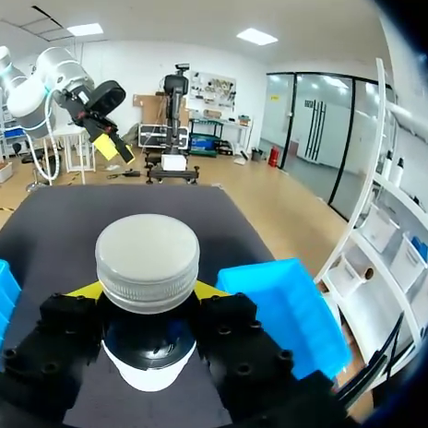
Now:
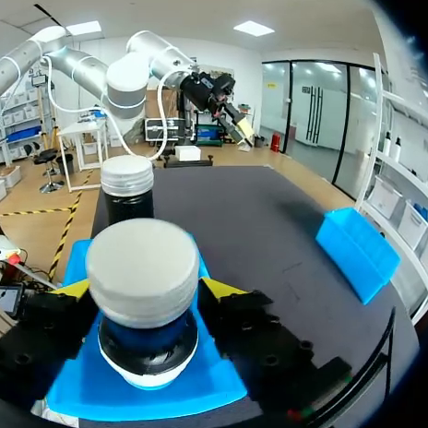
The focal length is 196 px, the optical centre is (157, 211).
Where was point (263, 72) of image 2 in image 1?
[268, 84]
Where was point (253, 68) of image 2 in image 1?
[257, 79]
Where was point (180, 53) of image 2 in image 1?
[71, 66]
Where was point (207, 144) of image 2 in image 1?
[201, 154]
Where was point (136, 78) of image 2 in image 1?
[29, 101]
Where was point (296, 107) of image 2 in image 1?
[297, 121]
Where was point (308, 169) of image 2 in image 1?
[305, 187]
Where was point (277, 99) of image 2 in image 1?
[279, 112]
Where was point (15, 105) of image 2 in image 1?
hidden
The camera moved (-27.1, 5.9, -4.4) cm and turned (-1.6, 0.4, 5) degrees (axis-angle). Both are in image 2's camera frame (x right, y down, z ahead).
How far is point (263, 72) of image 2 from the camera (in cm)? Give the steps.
Match in image 1: (268, 84)
Lens distortion: too large to triangulate
Estimated depth ~ 343.0 cm
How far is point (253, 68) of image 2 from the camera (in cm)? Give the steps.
Match in image 1: (257, 79)
Lens distortion: too large to triangulate
Estimated depth ~ 338.9 cm
